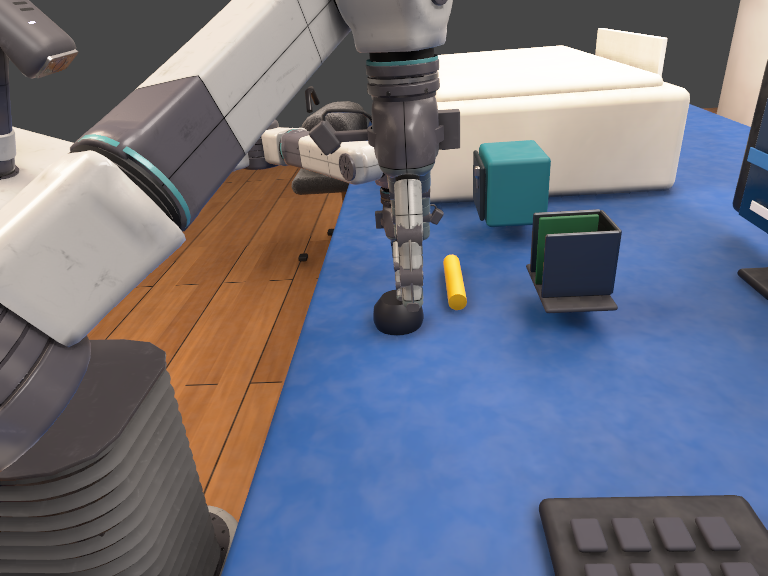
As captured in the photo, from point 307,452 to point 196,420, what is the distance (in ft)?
4.416

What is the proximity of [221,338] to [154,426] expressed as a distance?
5.176ft

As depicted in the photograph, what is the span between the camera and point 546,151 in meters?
1.468

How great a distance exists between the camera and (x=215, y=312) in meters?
2.619

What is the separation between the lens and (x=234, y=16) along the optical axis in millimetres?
361

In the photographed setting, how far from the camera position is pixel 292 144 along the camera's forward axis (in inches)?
40.56

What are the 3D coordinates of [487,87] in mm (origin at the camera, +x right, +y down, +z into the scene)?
(285, -552, 1471)

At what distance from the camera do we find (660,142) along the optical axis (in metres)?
1.443

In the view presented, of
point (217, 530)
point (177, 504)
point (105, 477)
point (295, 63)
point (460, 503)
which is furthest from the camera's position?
point (217, 530)

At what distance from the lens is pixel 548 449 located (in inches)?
27.85

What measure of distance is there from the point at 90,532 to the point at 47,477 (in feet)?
0.399

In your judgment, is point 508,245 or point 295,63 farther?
point 508,245

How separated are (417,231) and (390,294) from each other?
570 millimetres

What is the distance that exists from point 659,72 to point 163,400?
1636 millimetres

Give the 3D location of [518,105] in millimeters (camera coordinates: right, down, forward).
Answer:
(357, -485, 1420)

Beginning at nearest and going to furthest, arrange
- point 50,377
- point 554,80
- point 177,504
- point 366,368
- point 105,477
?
point 50,377
point 105,477
point 366,368
point 177,504
point 554,80

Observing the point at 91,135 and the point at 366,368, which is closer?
the point at 91,135

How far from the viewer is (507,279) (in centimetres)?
113.2

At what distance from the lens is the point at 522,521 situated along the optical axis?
0.615 m

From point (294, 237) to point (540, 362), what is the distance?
2.695 meters

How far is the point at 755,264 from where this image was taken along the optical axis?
110.8 cm

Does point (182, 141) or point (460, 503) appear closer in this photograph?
point (182, 141)

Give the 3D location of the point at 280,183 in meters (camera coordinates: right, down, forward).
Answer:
(-0.868, -0.877, 4.483)
